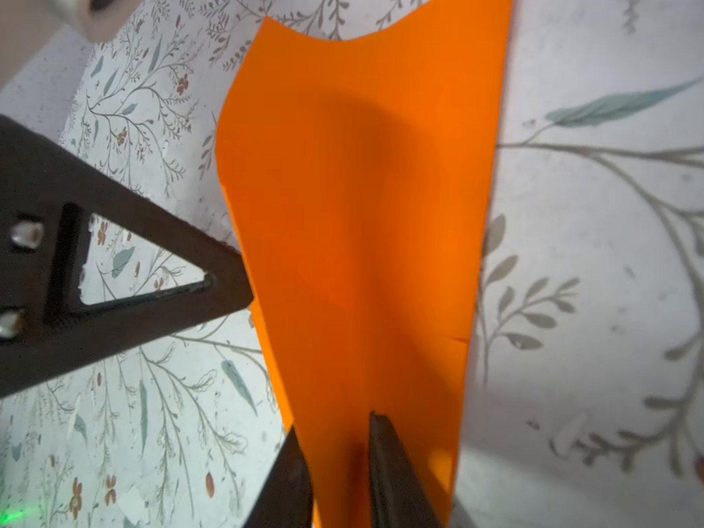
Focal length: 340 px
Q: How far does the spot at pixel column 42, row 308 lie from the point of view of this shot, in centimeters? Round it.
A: approximately 9cm
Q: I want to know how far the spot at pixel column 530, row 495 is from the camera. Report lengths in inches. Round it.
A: approximately 3in
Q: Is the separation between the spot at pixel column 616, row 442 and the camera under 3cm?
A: nope
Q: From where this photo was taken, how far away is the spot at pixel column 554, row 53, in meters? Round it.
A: approximately 0.09m
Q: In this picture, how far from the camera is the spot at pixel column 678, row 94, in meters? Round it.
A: approximately 0.07m
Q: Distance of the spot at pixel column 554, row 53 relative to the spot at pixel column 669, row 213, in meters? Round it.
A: approximately 0.05m
